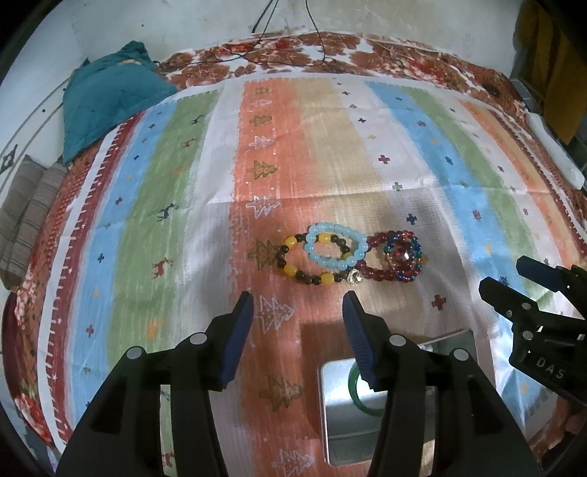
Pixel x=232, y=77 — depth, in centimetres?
49 centimetres

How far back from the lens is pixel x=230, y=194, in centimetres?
29 centimetres

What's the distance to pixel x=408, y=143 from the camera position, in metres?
0.35 metres

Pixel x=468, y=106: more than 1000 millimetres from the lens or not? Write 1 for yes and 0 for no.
0

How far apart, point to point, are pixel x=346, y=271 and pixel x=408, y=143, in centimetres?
28 centimetres

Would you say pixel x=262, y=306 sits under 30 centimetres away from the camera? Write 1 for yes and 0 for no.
1

